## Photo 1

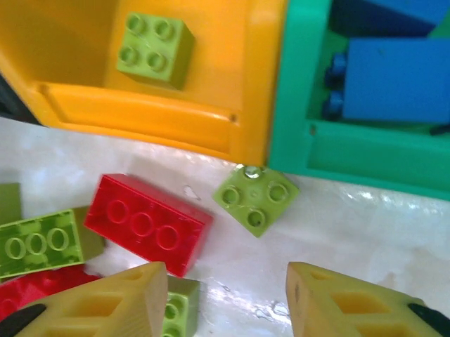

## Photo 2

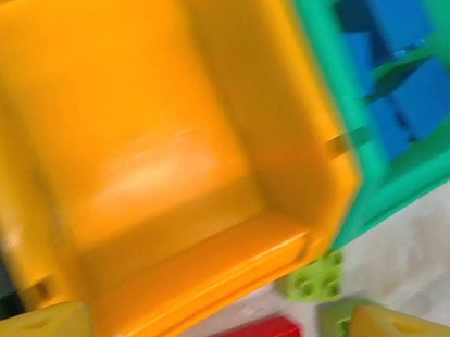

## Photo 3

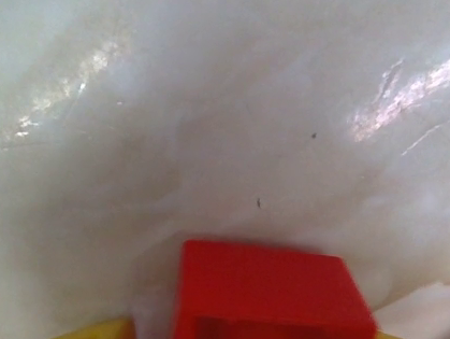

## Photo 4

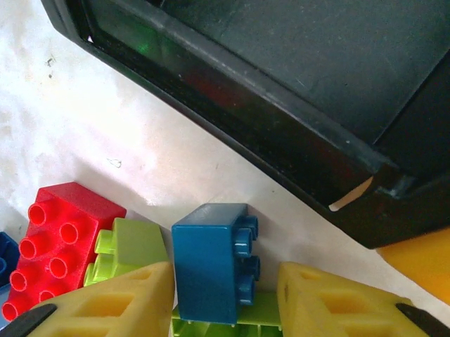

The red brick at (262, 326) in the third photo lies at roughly 65 millimeters from the camera.
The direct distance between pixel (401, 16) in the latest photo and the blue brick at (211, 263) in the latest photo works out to 101 millimeters.
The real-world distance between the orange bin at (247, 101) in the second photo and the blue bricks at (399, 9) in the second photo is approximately 100 millimeters.
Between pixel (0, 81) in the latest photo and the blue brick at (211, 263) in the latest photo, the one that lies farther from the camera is pixel (0, 81) in the latest photo.
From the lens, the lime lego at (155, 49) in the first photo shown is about 141 millimeters away.
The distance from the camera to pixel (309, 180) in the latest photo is 72 millimeters.
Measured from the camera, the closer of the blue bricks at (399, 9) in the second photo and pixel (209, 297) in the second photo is pixel (209, 297) in the second photo.
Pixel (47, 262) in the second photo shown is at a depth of 130 millimeters.
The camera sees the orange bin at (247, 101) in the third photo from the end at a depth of 198 millimeters.
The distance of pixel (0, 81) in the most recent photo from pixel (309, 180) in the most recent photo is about 157 millimeters.
